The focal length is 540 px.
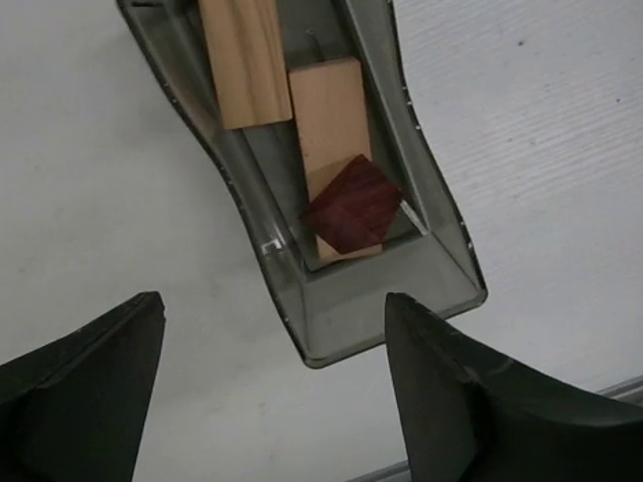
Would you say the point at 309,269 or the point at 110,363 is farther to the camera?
the point at 309,269

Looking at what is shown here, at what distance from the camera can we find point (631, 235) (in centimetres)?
28.9

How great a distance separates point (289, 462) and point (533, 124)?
0.237 metres

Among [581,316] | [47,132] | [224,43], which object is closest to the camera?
[224,43]

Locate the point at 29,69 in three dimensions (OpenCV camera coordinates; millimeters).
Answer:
(-125, -74, 223)

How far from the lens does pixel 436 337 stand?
10.8cm

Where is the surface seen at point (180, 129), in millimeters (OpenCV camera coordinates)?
(-64, -50, 241)

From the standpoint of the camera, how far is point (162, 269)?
26.8 centimetres

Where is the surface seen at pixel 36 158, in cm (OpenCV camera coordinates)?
(-13.1, -3.8, 23.8)

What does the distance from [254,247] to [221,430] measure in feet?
0.409

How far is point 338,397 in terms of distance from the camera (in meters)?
0.314

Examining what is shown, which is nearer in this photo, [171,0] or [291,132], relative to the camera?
[171,0]

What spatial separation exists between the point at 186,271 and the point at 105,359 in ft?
0.551

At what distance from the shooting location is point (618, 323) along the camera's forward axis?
0.313 meters

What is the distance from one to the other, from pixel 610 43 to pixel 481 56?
2.32 inches

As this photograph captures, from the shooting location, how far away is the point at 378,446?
1.092 feet

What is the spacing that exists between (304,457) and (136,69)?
0.242m

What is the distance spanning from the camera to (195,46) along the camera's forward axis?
0.227m

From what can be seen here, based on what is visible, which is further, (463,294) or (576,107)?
(463,294)

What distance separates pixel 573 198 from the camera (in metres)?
0.277

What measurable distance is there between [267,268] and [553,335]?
16.9cm

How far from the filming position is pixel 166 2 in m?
0.218

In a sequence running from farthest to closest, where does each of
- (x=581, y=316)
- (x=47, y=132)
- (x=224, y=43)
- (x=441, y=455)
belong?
(x=581, y=316)
(x=47, y=132)
(x=224, y=43)
(x=441, y=455)
